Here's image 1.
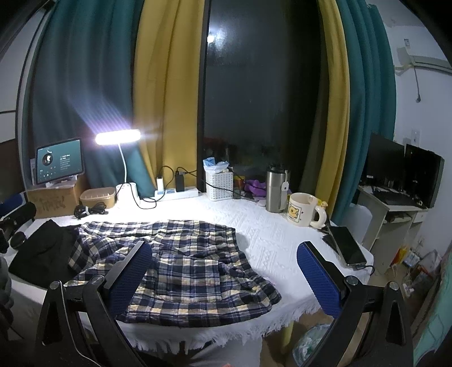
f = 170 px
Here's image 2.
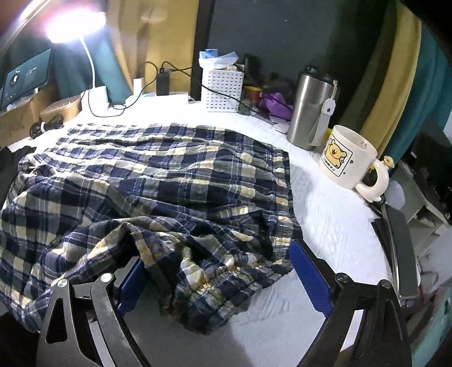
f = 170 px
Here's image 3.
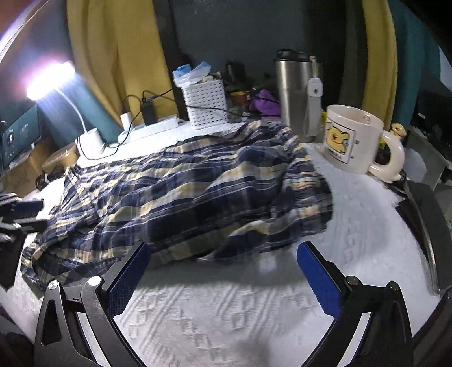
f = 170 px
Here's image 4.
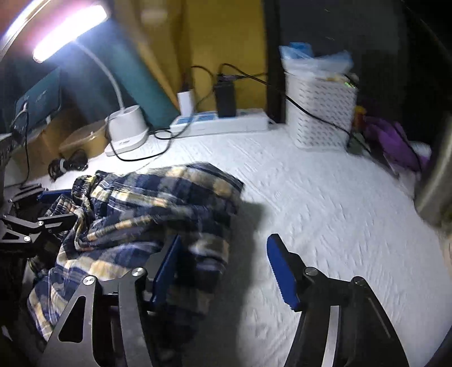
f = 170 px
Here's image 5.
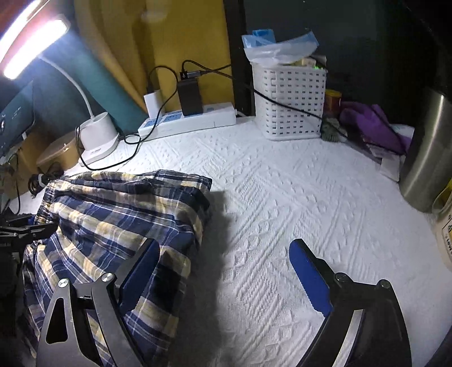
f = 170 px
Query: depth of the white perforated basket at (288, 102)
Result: ~7.8 in
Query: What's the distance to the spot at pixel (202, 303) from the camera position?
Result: ~4.4 in
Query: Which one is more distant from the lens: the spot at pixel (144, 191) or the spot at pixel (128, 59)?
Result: The spot at pixel (128, 59)
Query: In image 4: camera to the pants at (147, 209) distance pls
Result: ~4.9 in
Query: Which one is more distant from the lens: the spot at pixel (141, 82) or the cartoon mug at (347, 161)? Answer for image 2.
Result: The spot at pixel (141, 82)
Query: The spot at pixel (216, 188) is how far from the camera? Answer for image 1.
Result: ~26.8 in
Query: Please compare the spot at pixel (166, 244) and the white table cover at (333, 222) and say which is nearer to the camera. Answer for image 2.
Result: The spot at pixel (166, 244)
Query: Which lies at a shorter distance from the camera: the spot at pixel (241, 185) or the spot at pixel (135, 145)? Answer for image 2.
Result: The spot at pixel (241, 185)
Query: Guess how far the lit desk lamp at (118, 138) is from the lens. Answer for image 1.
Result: ~18.5 in
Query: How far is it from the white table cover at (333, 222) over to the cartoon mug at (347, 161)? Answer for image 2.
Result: ~4.3 in
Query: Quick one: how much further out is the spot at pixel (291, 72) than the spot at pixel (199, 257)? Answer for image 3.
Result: ~2.6 in
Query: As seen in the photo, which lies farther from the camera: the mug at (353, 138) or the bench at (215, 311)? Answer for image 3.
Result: The mug
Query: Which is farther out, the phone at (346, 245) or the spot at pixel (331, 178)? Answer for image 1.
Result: The spot at pixel (331, 178)
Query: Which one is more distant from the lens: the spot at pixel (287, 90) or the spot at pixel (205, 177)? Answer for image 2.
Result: The spot at pixel (287, 90)
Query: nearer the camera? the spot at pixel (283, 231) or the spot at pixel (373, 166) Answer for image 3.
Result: The spot at pixel (283, 231)
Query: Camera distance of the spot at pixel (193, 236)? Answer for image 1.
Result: ~17.2 in
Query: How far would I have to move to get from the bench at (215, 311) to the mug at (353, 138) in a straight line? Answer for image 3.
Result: ~9.8 in
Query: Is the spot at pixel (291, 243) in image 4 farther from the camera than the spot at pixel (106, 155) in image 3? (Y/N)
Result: N
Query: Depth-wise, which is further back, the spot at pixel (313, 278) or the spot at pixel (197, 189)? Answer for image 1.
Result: The spot at pixel (197, 189)
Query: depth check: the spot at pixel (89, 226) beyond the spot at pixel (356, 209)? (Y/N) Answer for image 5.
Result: N
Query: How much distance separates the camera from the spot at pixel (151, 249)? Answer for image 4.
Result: ~4.1 in
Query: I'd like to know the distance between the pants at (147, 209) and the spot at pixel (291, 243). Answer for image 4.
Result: ~5.0 in
